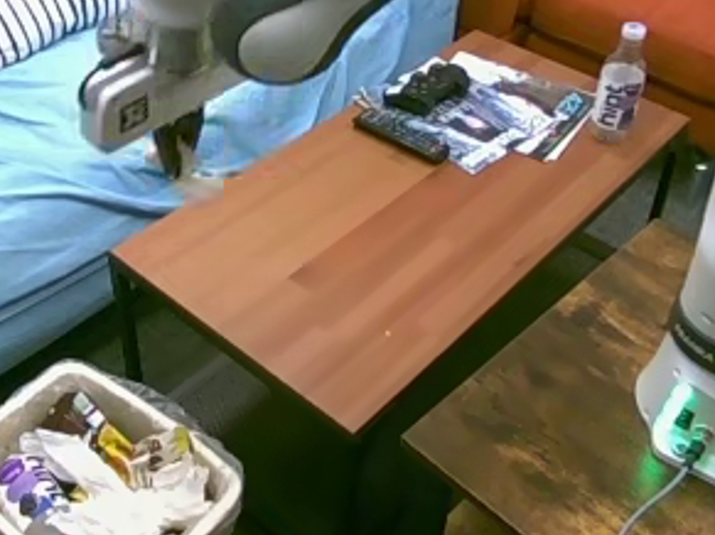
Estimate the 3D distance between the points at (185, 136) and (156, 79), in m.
0.109
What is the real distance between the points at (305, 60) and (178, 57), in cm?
15.5
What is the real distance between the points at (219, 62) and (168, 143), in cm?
9.6
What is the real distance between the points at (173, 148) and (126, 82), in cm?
13.2
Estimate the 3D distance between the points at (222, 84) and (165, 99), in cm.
7.1
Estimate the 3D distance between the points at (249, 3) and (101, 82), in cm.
18.8
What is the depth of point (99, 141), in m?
0.861
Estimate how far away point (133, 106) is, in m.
0.868
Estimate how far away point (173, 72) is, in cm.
87.0
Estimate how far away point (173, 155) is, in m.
0.964
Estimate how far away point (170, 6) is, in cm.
80.8
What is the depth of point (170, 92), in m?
0.890
